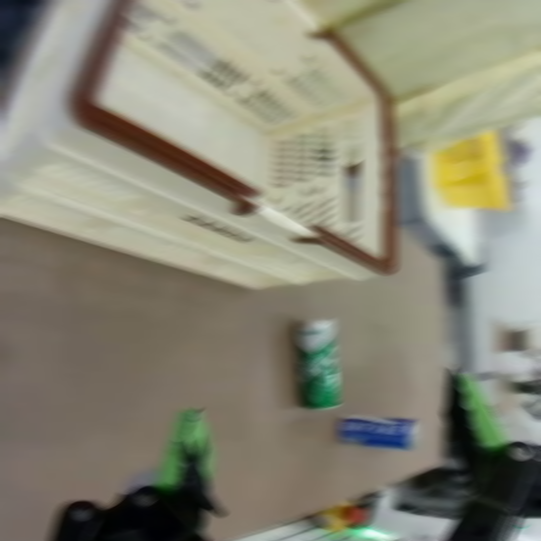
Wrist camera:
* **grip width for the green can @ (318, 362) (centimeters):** 5.6
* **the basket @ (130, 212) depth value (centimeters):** 32.3
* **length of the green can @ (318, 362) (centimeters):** 13.0
